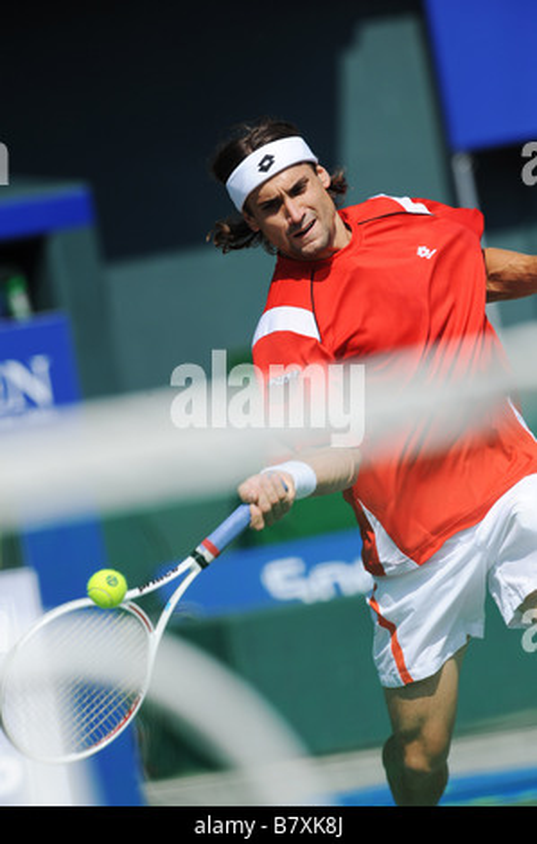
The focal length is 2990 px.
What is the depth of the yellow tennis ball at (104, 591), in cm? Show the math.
Opposite edges: (86, 589), (127, 589)
Physical size ~ 8.6 cm
Size in pixels = 127 - 86 = 41 px
Depth = focal length * physical size / size in pixels = 2990 * 8.6 / 41 = 627.2 cm
